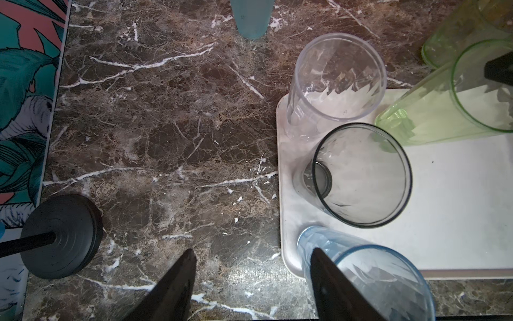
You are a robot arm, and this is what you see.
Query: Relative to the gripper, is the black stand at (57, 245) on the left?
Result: Yep.
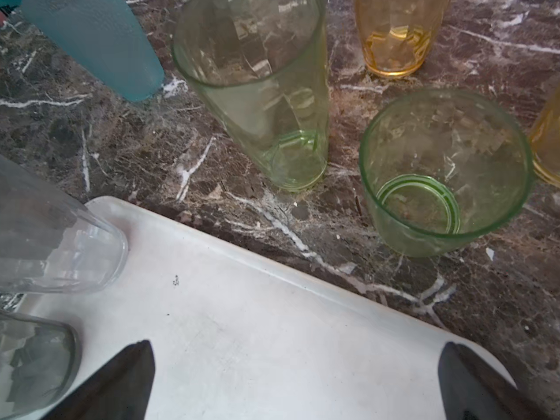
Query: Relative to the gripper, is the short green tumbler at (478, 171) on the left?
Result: Nope.
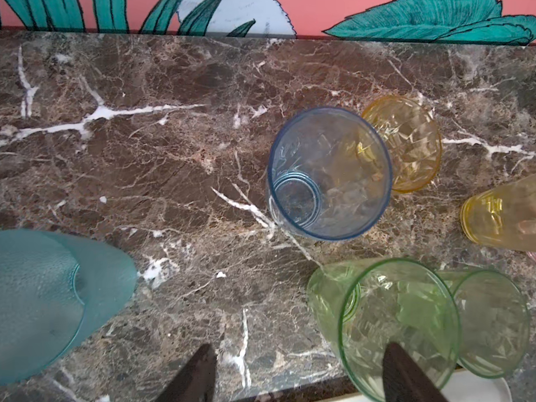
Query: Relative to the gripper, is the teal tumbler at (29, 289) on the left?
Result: Yep.
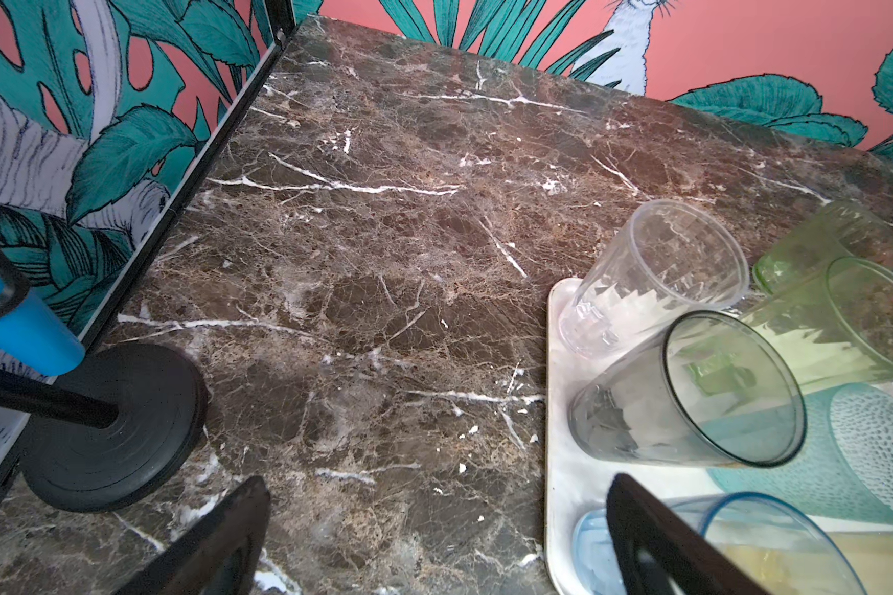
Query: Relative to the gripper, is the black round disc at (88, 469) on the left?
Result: Yep.
